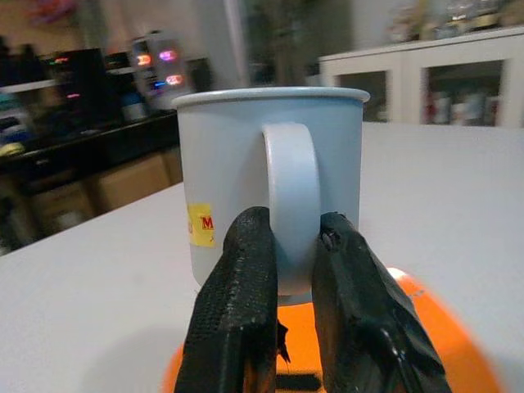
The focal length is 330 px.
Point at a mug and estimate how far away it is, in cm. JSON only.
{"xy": [279, 149], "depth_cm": 8.7}
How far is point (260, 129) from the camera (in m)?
0.103
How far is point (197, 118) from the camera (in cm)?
11.5
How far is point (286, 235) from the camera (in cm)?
8.3
